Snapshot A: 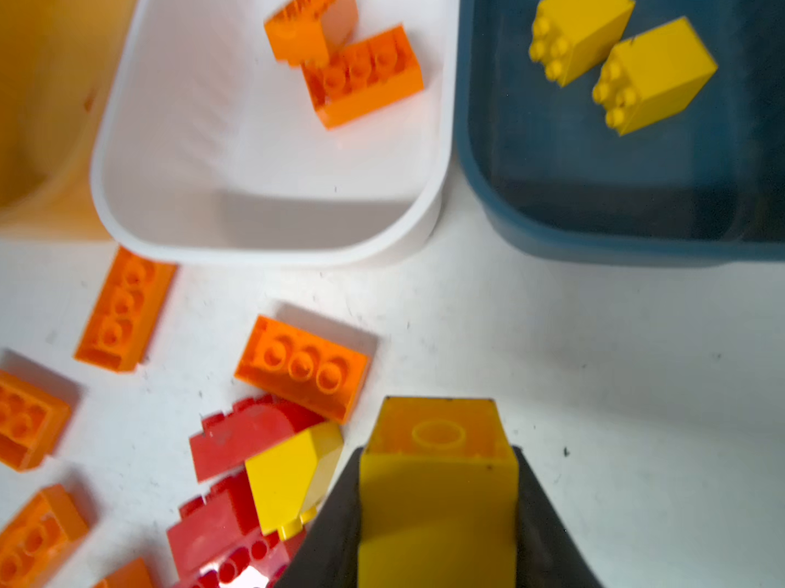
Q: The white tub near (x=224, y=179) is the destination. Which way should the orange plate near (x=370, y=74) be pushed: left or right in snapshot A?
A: Left
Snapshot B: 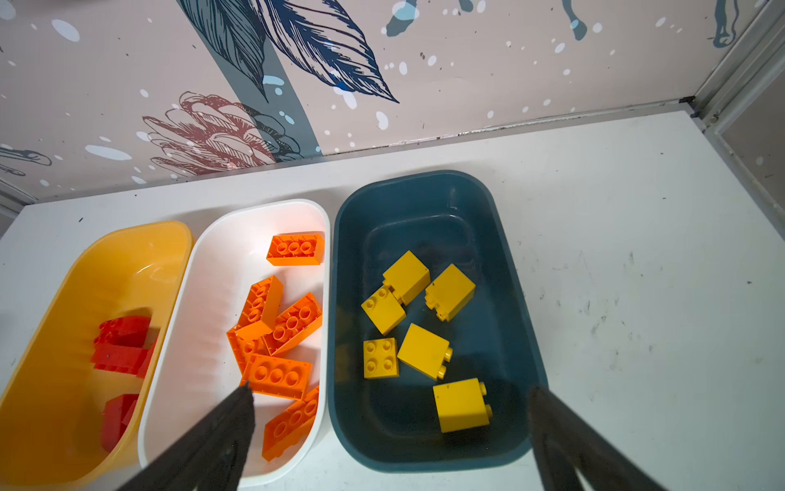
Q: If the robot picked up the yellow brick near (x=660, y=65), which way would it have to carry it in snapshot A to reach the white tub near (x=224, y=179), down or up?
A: Down
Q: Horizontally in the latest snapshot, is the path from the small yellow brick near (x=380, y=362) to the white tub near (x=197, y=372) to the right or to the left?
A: Left
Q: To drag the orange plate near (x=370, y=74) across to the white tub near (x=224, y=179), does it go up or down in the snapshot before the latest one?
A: Down
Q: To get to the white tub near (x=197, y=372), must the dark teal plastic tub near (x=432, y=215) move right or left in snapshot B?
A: Left
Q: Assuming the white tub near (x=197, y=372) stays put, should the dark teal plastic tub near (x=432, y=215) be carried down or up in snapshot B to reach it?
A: Down
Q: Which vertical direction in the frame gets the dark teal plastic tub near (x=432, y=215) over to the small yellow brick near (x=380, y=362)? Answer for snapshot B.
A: Down
